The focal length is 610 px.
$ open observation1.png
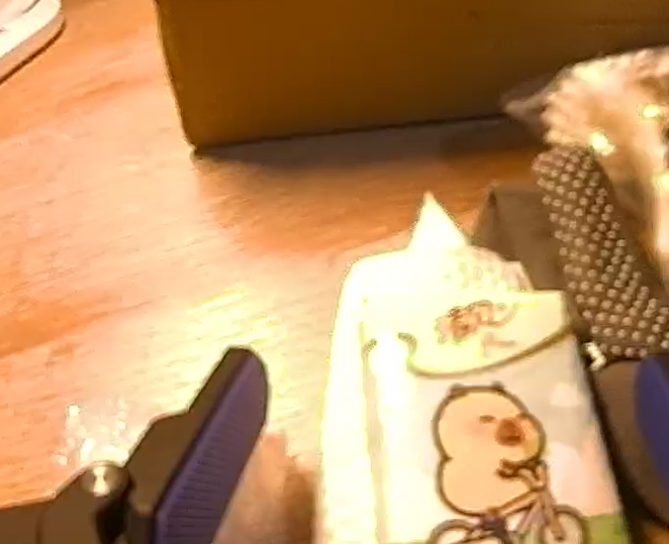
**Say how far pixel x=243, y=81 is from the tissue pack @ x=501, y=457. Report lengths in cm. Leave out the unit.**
13.8

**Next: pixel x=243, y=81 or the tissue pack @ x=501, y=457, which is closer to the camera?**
tissue pack @ x=501, y=457

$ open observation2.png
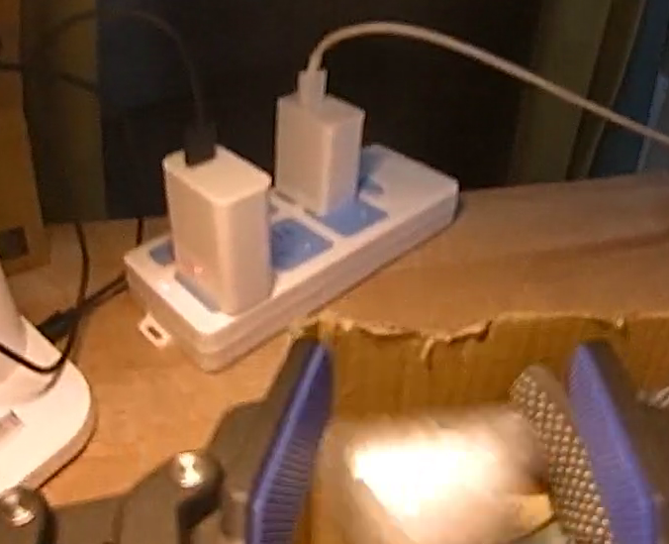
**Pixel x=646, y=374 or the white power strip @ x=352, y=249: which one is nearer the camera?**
pixel x=646, y=374

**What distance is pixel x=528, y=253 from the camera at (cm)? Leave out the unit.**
35.0

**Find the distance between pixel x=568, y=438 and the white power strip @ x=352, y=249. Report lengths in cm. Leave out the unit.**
15.5

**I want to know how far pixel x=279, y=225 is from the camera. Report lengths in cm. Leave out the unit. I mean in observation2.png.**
31.2

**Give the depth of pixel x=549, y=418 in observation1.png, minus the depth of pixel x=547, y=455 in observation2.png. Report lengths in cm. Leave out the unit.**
-7.4

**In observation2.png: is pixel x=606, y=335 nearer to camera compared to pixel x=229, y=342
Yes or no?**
Yes.

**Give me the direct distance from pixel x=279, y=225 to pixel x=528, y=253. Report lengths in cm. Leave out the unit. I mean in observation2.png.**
15.0

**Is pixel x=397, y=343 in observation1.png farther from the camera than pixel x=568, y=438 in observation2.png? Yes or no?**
No.

